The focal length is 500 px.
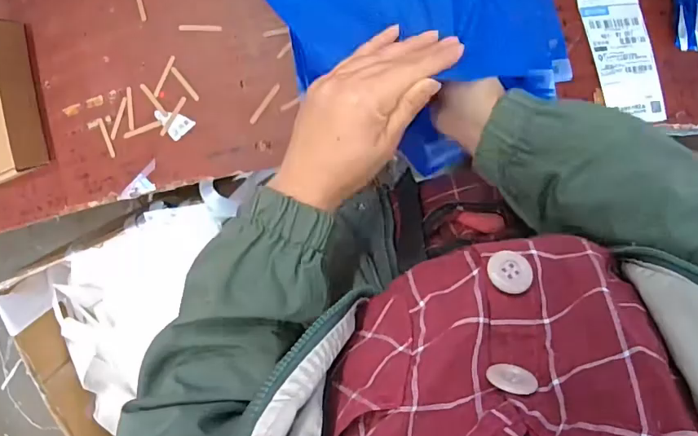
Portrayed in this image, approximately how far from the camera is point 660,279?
0.213 meters

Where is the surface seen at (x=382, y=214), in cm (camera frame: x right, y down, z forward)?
(3.2, -0.4, 47.3)

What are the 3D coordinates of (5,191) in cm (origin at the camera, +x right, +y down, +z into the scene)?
(-44.5, -5.4, 54.6)

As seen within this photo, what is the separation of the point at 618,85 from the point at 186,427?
525 mm

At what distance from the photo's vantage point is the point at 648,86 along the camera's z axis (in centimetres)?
47.4

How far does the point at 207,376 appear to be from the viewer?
313 mm

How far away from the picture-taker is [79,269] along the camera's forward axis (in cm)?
83.2

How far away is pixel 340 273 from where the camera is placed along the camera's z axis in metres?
0.406

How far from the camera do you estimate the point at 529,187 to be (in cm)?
32.0

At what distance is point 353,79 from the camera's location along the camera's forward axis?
0.307 meters

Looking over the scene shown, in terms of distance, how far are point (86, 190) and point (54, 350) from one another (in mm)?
489

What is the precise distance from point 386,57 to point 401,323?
0.172 meters

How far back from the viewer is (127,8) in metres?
0.494

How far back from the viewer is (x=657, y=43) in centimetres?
46.2

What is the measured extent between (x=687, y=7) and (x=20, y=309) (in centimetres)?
107.8

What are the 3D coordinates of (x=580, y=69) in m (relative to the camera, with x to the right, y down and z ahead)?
(0.246, -0.166, 0.479)

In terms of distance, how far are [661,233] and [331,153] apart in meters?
0.218
